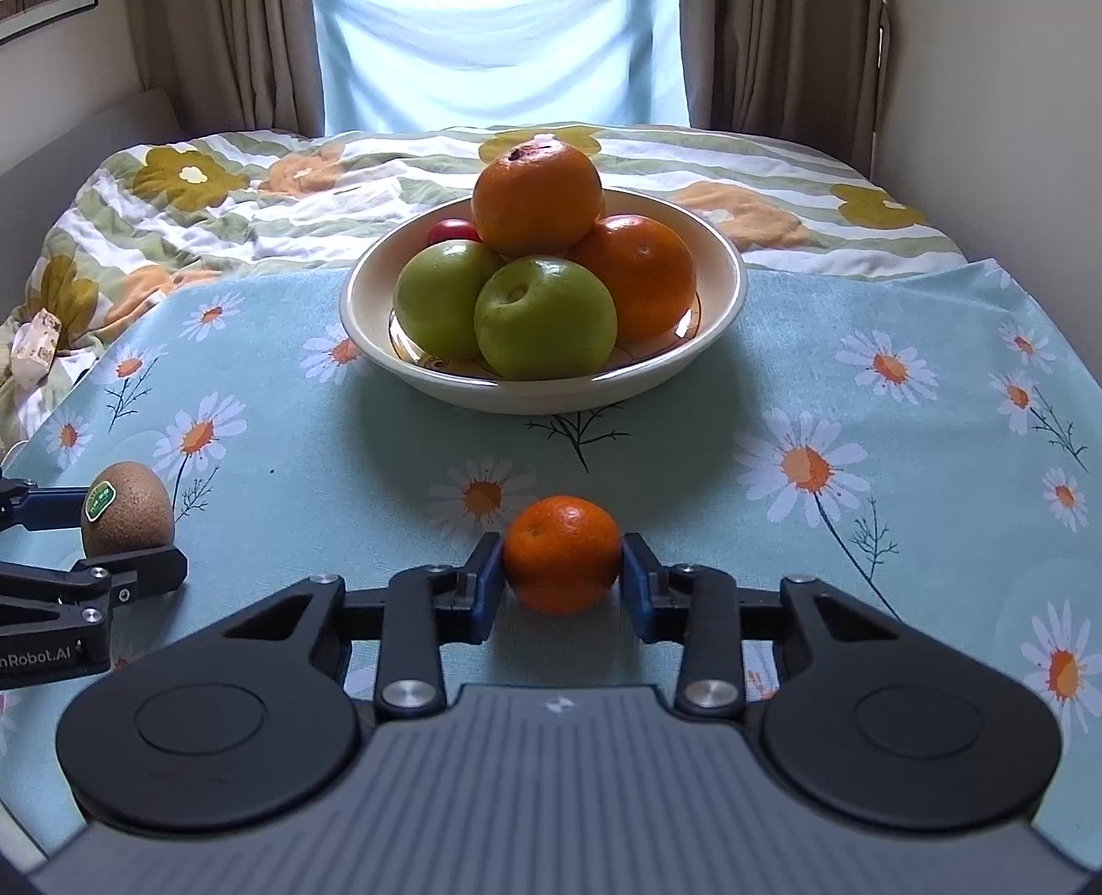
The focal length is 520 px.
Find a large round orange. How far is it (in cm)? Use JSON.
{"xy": [564, 542], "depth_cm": 12.4}
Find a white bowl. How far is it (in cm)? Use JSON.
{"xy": [637, 367], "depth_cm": 18.0}
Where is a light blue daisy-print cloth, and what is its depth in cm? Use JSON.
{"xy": [904, 439], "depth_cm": 19.5}
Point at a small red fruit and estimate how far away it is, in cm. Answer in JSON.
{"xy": [438, 228], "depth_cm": 28.3}
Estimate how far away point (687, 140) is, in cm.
97.4
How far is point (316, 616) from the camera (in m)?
0.07
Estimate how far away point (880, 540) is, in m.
0.16
